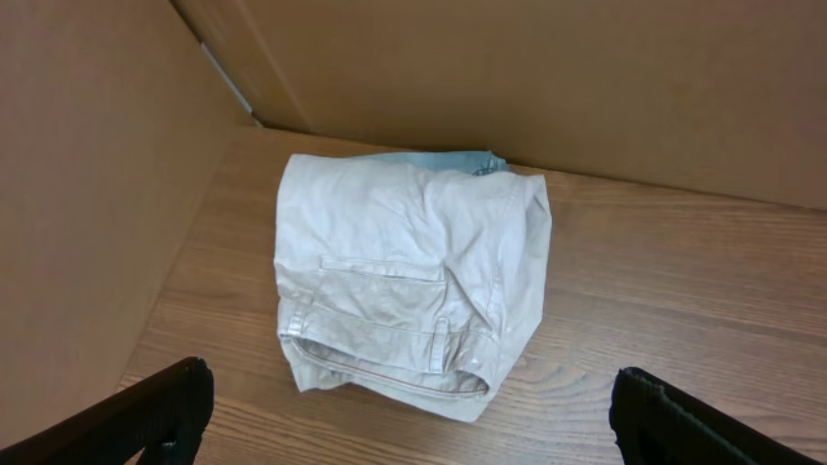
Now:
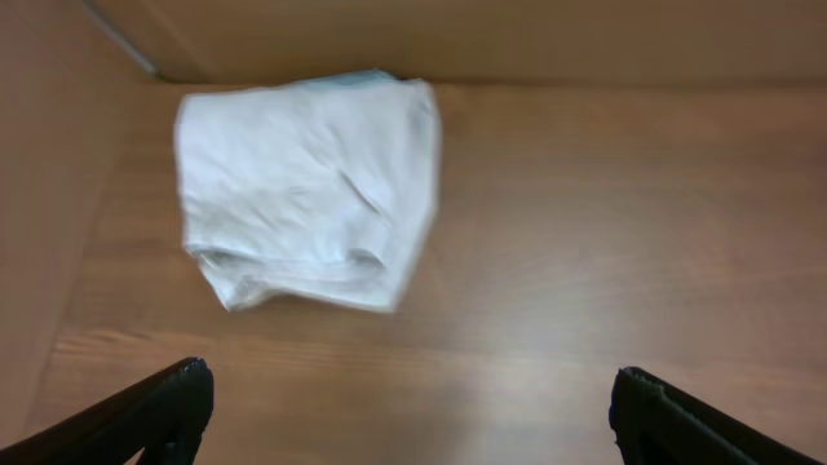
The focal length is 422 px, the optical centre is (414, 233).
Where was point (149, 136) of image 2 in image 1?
[239, 180]
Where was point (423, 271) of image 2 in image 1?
[513, 380]
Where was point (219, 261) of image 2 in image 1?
[306, 347]
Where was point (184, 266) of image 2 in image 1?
[259, 327]
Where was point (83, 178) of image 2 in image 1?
[171, 219]
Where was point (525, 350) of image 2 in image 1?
out of view
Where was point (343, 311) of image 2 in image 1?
[421, 411]
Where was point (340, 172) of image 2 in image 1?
[446, 267]
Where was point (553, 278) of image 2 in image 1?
hidden
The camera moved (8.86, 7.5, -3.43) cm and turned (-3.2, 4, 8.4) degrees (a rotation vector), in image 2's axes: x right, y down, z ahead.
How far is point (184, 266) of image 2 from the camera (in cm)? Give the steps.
Same point in image 1: (259, 327)
Lens distortion: small
With the camera's turn undone = (259, 327) rotated by (3.2, -4, -8.4) degrees = (241, 329)
Disparity in y = 329 - 266 = 63 px
Pixels from centre = 329 - 233 = 96 px
Depth = (focal length * move down - pixels from centre * move ahead) / disparity = (422 * 7.5 - 96 * (-3.43)) / 63 = (3165 - (-329.28)) / 63 = 3494.28 / 63 = 55.5 cm
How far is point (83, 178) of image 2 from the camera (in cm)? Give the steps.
Same point in image 1: (171, 219)
Lens distortion: small
With the camera's turn undone = (171, 219) rotated by (3.2, -4, -8.4) degrees = (129, 234)
Disparity in y = 234 - 178 = 56 px
Pixels from centre = 234 - 233 = 1 px
Depth = (focal length * move down - pixels from centre * move ahead) / disparity = (422 * 7.5 - 1 * (-3.43)) / 56 = (3165 - (-3.43)) / 56 = 3168.43 / 56 = 56.6 cm
